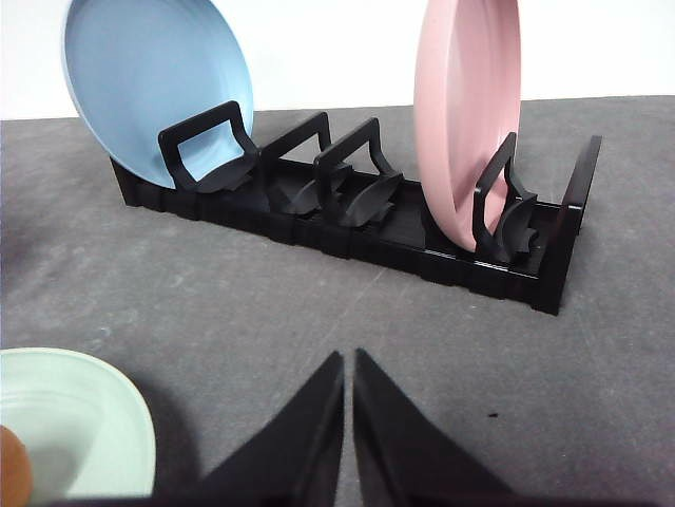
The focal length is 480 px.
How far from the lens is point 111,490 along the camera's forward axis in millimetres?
216

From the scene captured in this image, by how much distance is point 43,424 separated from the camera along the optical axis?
0.823ft

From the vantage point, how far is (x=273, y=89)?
697mm

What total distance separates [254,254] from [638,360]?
273 mm

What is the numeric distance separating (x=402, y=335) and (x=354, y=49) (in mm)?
492

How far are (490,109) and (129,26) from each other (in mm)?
324

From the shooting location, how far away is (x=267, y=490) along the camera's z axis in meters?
0.07

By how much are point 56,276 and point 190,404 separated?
0.19 meters

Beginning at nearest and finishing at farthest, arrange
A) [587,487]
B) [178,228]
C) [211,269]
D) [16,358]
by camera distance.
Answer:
1. [587,487]
2. [16,358]
3. [211,269]
4. [178,228]

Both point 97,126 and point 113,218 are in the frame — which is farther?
point 113,218

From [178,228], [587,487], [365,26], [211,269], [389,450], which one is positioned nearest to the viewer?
[389,450]

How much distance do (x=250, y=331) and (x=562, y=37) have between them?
0.58 m

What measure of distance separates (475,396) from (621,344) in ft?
0.33

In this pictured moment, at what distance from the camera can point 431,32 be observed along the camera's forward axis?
0.25 meters

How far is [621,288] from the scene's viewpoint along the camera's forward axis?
1.072 ft

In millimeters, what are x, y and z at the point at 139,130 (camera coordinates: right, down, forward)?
(-187, -110, 432)

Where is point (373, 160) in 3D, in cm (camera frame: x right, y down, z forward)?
(2.5, -8.4, 43.2)

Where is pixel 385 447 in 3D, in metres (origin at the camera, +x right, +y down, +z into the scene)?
(0.006, 0.032, 0.078)

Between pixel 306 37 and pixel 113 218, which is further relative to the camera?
pixel 306 37

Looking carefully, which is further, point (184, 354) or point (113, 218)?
point (113, 218)

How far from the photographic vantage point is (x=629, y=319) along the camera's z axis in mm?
301

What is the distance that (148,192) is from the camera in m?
0.45

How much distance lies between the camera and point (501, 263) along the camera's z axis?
324 millimetres
